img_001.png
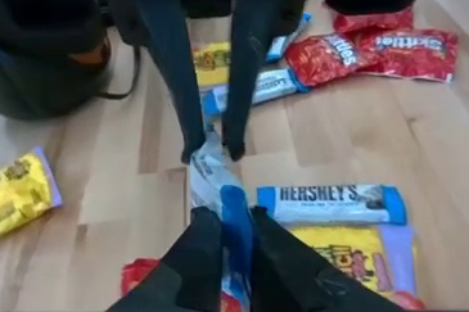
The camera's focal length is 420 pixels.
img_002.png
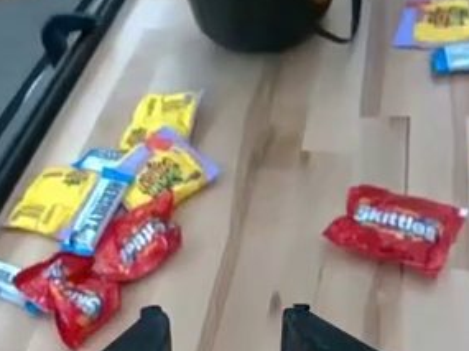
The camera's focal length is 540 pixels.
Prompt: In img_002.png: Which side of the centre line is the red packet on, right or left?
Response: Right

